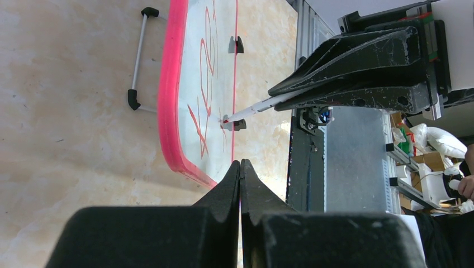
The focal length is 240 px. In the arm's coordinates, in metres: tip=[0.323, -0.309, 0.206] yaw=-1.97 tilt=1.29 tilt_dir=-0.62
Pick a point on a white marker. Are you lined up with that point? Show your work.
White marker: pixel (265, 104)
Going straight down, the gripper lands at: (144, 192)
Error right in the image: about 0.058 m
Error up in the image: about 0.073 m
Image right, in the arm's axes = (cos(yaw), sin(yaw)) = (cos(-1.97), sin(-1.97)) = (-0.389, -0.921)
Image up, in the arm's axes = (-sin(yaw), cos(yaw)) = (0.921, -0.389)
Move = error right * image right + error up * image up = 0.058 * (-0.389, -0.921) + 0.073 * (0.921, -0.389) = (0.045, -0.082) m
Target = tip + move = (0.323, -0.309) + (0.045, -0.082) = (0.368, -0.391) m
Length of the move = sqrt(0.045^2 + (-0.082)^2) = 0.094 m
Lined up (within 0.02 m)? 0.094 >= 0.02, so no
